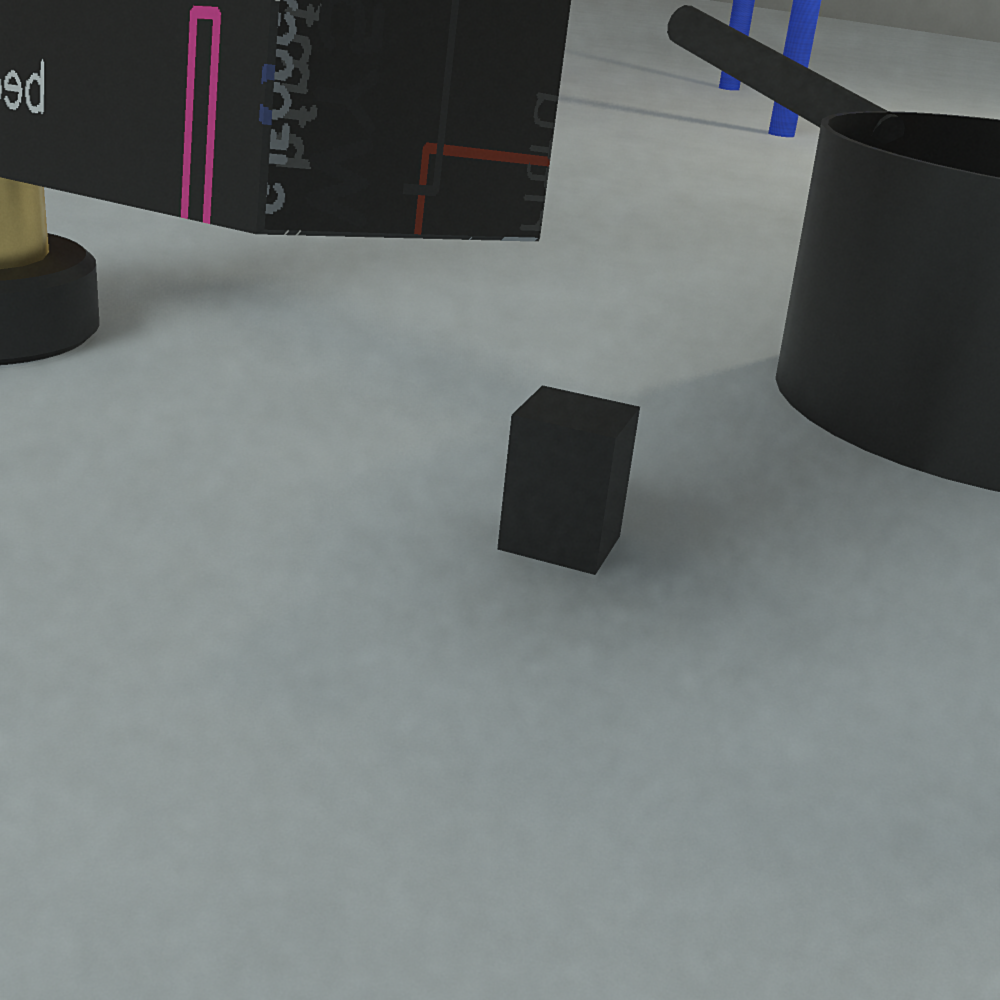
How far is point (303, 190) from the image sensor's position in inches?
6.75

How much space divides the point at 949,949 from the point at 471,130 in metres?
0.188

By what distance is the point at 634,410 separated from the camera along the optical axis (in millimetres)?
373

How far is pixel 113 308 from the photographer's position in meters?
0.557

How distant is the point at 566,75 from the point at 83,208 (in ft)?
3.277

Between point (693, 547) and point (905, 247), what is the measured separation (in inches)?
6.03

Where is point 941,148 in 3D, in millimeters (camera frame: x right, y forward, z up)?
(217, 586, 173)

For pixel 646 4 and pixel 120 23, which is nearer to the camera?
pixel 120 23

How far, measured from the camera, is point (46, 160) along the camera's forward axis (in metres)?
0.198

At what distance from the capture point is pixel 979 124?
582mm

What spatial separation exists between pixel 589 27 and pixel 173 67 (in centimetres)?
234.6

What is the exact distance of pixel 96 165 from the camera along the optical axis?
0.189m

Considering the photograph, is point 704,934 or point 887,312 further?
point 887,312

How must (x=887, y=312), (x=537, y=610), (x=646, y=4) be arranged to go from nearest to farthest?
(x=537, y=610) < (x=887, y=312) < (x=646, y=4)

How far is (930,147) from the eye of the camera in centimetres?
58.4

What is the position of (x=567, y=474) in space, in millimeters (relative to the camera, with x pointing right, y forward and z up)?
(21, 362, 8)

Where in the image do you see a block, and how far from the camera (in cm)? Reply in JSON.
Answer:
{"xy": [567, 478], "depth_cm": 36.2}

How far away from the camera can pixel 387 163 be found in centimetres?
18.3
